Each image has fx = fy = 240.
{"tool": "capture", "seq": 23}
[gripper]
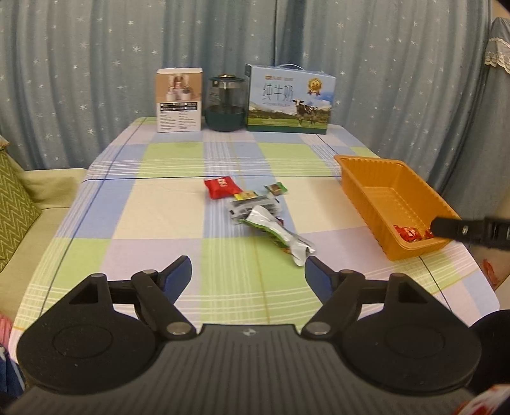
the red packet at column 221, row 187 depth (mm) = 423
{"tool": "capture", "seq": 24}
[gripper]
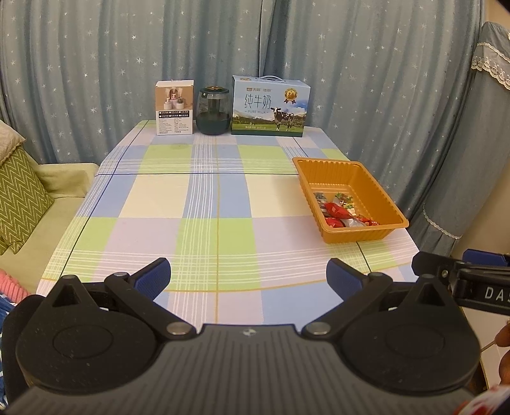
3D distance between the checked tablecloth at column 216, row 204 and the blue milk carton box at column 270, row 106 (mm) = 462
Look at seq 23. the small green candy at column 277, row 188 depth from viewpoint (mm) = 455
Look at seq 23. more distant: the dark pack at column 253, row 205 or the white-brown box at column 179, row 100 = white-brown box
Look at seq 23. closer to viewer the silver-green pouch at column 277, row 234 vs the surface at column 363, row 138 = silver-green pouch at column 277, row 234
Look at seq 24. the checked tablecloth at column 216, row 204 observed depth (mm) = 539
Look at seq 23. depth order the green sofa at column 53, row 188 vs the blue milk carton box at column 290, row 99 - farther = green sofa
